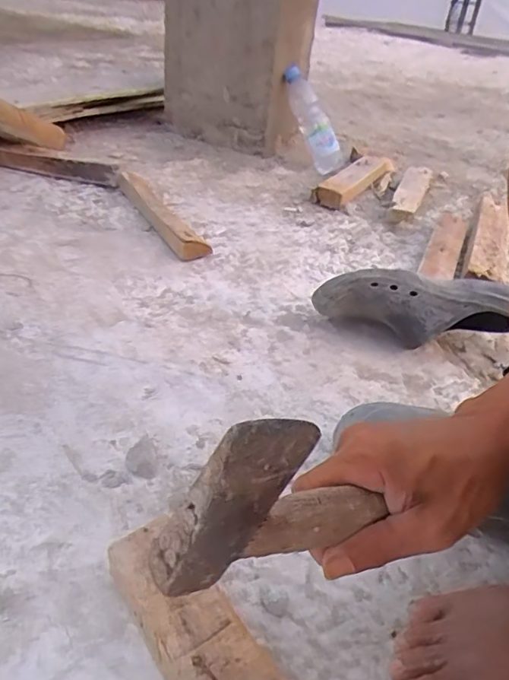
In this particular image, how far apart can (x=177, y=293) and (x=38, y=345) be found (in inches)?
7.93

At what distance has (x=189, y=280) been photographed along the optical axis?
77.0 cm

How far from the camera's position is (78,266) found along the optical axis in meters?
0.776

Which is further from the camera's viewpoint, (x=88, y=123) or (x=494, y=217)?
(x=88, y=123)

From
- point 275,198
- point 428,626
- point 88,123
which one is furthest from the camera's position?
point 88,123

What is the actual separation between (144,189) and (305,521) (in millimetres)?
845

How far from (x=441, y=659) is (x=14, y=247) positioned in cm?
75.4

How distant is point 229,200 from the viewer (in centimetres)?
102.6

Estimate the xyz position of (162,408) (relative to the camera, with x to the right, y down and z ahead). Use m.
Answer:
(-0.097, 0.072, 0.550)

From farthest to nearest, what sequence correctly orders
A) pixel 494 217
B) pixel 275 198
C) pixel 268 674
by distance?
pixel 275 198
pixel 494 217
pixel 268 674

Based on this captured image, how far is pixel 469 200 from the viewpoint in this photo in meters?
1.135

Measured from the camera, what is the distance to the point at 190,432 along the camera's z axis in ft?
1.733

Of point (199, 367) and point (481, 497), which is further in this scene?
point (199, 367)

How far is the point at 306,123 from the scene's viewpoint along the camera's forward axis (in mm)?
1184

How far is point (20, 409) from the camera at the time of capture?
1.751 ft

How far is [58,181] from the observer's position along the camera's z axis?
1.038 metres

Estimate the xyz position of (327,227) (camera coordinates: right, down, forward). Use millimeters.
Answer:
(132, -204, 953)

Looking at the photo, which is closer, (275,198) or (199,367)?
(199,367)

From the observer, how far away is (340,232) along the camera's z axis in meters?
0.944

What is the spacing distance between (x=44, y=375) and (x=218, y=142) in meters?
0.839

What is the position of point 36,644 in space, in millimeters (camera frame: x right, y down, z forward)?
(-150, 209, 359)

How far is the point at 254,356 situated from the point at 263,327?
0.213ft

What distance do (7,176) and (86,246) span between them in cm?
35.3
